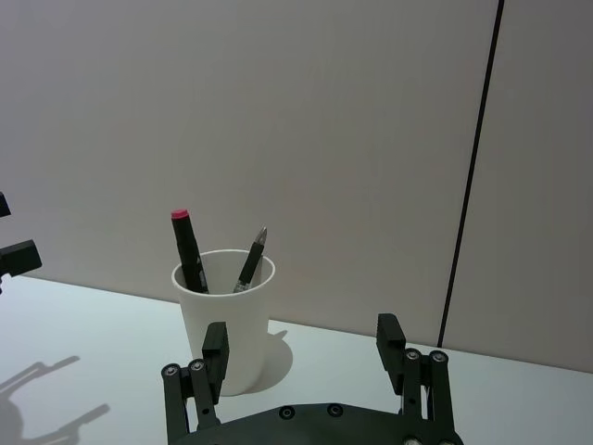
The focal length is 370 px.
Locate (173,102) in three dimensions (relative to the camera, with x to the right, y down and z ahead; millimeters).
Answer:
(-127, -127, 381)

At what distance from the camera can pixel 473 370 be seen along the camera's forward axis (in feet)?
1.196

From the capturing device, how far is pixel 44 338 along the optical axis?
404 mm

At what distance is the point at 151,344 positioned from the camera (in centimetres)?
39.7

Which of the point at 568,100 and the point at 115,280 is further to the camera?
the point at 115,280

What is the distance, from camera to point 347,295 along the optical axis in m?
0.409

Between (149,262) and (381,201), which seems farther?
(149,262)

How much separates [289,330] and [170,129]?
263 mm

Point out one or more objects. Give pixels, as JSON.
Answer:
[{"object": "cup", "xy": [226, 317]}]

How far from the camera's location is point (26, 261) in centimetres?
23.4

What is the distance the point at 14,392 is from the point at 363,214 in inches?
14.57

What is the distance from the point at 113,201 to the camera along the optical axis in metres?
0.449

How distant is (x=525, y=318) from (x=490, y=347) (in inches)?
1.93

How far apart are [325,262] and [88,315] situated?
29.8 centimetres

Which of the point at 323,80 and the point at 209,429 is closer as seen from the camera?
the point at 209,429

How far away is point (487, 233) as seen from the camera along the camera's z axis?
0.343 meters

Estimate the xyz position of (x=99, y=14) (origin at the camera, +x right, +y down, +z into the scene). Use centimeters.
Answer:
(-19.8, -21.2, 36.7)

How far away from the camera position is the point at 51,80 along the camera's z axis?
1.343 feet
